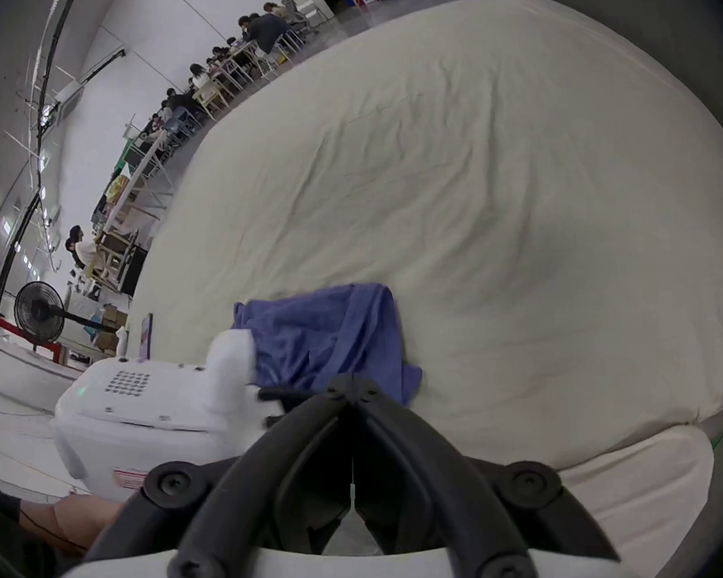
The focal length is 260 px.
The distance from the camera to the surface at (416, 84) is 43.3 cm.
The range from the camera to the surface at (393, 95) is 45.1 cm.
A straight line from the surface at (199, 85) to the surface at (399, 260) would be 582.7 cm long.
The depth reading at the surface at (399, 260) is 31.9 cm.
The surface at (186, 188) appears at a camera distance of 95.9 cm.
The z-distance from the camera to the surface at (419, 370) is 25.8 cm.
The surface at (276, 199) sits 50.0 cm from the camera.
